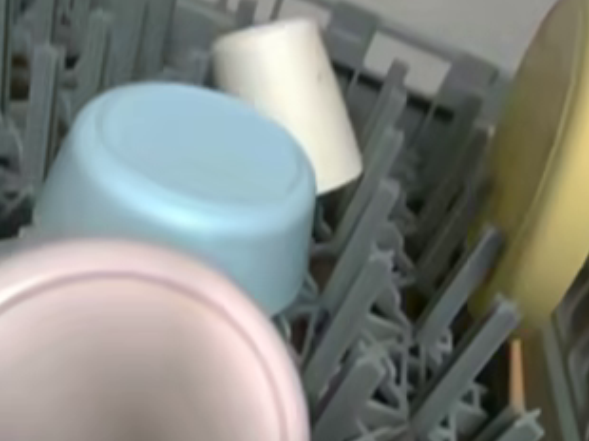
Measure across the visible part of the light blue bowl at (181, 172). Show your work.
Real size ≈ 9.7 cm
Edges: (66, 141), (310, 225)
Apparent size = √((310 − 66)² + (225 − 141)²) = 258 px
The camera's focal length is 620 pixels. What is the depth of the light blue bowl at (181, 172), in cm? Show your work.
Depth = focal length × real size ÷ apparent size = 620 × 9.7 ÷ 258 = 23.3 cm
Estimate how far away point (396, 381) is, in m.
0.304
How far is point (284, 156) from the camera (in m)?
0.255
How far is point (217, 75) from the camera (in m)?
0.311
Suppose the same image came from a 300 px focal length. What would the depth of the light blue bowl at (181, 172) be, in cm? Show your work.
Depth = focal length × real size ÷ apparent size = 300 × 9.7 ÷ 258 = 11.3 cm
